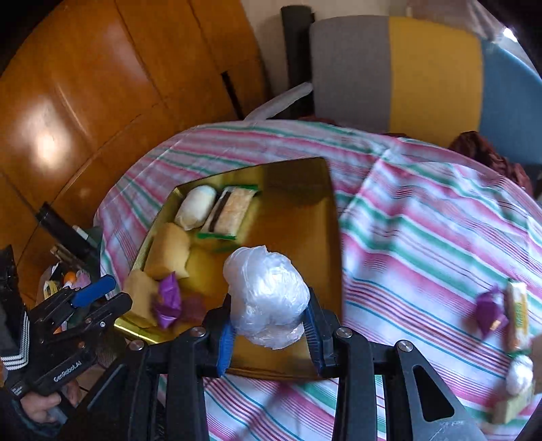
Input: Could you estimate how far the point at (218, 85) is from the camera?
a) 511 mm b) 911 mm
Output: b
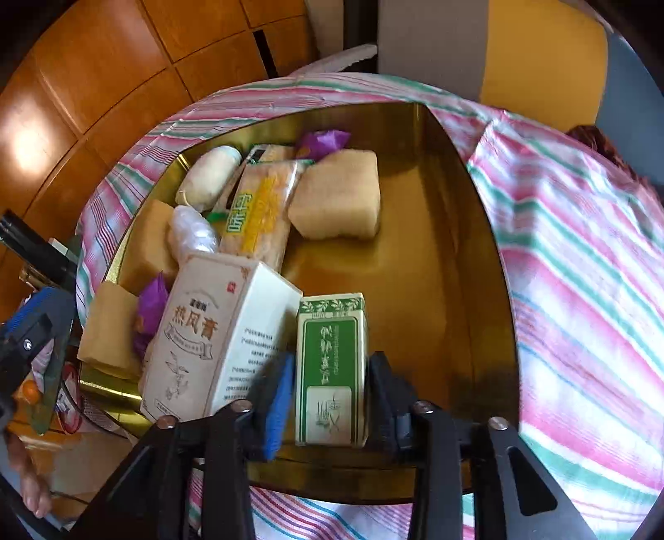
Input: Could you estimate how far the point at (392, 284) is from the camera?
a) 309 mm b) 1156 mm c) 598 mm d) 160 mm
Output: d
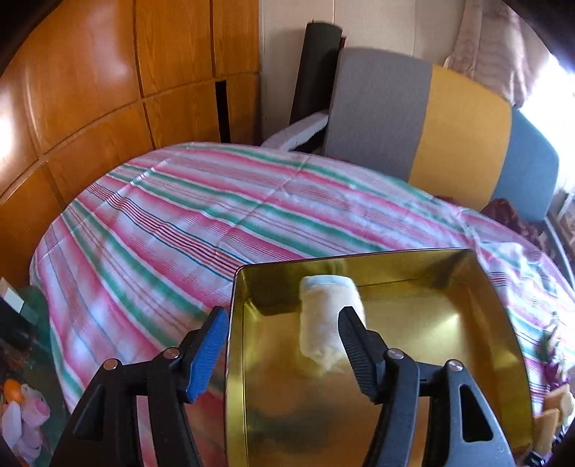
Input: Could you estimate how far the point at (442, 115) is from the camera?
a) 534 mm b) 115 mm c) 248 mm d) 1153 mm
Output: a
